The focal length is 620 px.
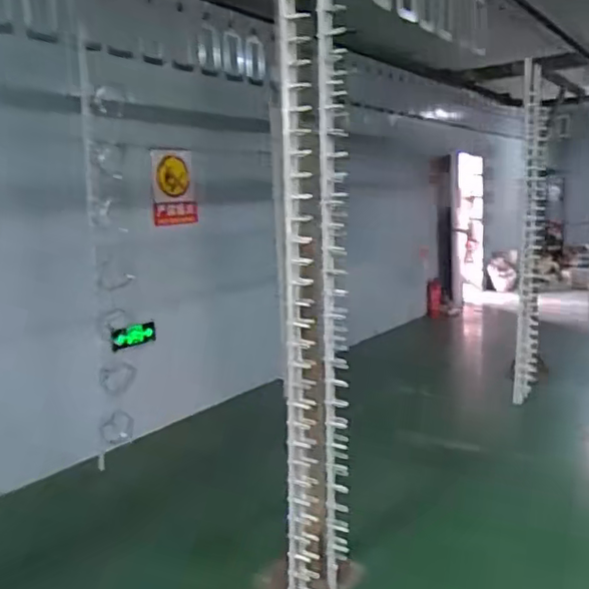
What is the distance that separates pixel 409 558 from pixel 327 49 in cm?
152.0

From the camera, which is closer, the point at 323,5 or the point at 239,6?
the point at 323,5

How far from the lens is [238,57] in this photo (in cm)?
250.1

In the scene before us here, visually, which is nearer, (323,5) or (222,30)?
(323,5)

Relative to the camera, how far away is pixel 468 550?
200.6 cm

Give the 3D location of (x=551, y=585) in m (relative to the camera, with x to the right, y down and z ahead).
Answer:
(0.830, 0.939, 1.991)

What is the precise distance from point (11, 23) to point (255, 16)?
3.262ft

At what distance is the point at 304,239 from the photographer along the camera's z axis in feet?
4.28

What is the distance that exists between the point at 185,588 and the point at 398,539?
73.6 cm

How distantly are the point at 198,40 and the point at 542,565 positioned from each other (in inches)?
87.20

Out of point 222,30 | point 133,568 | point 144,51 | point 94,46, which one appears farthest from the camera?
point 222,30

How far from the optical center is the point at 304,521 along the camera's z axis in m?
1.43

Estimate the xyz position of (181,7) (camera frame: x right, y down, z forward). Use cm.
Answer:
(-41.1, -105.1, 223.7)

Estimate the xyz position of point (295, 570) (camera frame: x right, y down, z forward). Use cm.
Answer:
(0.2, 64.9, 146.7)

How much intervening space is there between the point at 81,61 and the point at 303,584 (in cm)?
166.2

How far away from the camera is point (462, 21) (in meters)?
1.99

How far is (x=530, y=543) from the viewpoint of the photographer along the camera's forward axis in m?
2.04

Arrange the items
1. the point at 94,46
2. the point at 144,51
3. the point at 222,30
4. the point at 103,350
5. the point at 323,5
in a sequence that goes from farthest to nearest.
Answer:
the point at 103,350, the point at 222,30, the point at 144,51, the point at 94,46, the point at 323,5

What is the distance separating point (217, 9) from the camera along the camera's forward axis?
2.37 m

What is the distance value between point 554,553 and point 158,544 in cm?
129.5

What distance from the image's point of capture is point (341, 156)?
1.41 m

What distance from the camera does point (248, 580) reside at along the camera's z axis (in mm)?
1697
